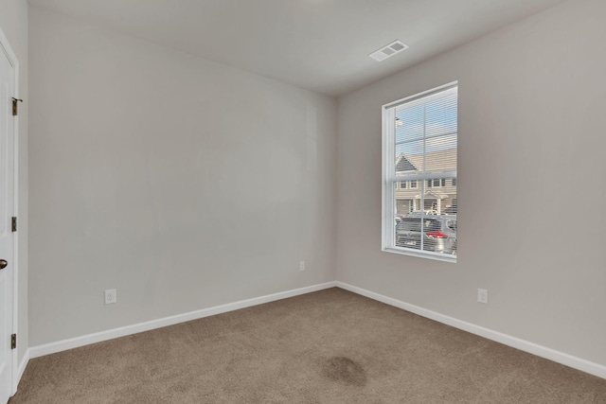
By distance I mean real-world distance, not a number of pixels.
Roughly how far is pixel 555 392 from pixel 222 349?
7.61 feet

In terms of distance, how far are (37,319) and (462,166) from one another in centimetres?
383

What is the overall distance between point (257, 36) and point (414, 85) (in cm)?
173

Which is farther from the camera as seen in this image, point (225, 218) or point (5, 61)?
point (225, 218)

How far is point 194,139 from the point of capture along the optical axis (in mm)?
3117

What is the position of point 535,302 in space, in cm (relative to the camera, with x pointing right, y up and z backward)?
(186, -80, -245)

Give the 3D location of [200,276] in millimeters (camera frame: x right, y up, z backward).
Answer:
(-1063, -774, -3174)

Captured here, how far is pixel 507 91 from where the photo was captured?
261 centimetres

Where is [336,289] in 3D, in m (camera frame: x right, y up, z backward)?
(0.46, -1.20, -4.23)

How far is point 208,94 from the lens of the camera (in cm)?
321

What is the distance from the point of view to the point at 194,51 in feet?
10.00

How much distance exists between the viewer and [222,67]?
331cm

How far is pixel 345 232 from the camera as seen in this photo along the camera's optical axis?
426cm

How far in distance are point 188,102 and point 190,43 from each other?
1.76 ft

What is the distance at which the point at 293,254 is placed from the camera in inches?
155

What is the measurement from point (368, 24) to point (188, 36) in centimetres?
159

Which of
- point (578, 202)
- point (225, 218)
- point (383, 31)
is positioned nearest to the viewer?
point (578, 202)

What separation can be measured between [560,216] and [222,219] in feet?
9.82

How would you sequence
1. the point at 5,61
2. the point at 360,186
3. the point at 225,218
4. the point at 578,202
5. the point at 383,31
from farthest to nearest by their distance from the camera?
the point at 360,186, the point at 225,218, the point at 383,31, the point at 578,202, the point at 5,61

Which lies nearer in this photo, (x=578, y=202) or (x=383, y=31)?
(x=578, y=202)

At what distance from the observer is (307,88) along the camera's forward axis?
4.01 m

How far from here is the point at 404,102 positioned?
138 inches
